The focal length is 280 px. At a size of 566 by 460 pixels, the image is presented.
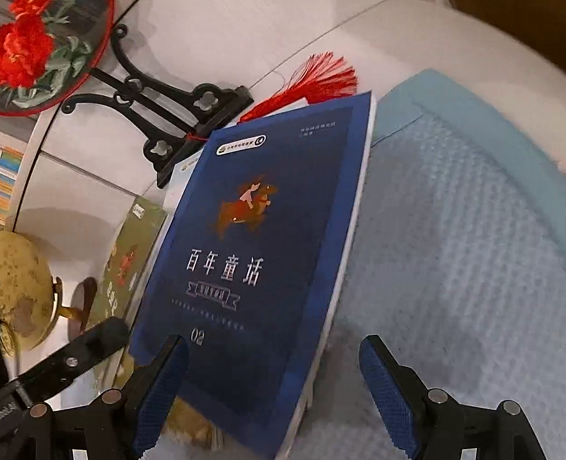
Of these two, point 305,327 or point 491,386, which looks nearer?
point 491,386

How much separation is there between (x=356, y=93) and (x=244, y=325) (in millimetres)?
184

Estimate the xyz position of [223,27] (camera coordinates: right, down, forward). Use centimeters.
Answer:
(-5.6, -20.8, 22.5)

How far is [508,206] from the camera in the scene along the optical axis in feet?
0.35

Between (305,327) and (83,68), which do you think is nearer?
(305,327)

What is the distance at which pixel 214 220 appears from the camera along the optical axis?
0.669ft

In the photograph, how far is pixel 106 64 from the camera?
206 mm

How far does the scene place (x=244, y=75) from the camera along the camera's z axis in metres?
0.28

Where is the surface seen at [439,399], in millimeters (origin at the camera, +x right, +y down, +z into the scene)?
(48, 49, 63)

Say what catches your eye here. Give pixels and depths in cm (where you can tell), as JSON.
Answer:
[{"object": "light blue mat", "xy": [495, 263], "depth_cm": 10.2}, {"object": "globe", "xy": [11, 281]}, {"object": "blue book", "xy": [264, 254], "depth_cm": 16.4}, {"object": "red tassel", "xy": [314, 77], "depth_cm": 23.0}, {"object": "green book", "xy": [129, 263], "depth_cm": 27.0}]

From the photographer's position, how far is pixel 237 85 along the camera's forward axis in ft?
0.93

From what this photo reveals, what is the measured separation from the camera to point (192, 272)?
0.20 meters

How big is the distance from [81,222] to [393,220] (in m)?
0.43

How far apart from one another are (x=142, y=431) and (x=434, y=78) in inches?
9.62

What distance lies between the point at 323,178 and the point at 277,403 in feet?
0.41

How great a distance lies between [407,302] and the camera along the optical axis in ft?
0.40

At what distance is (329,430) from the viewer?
11.3 centimetres
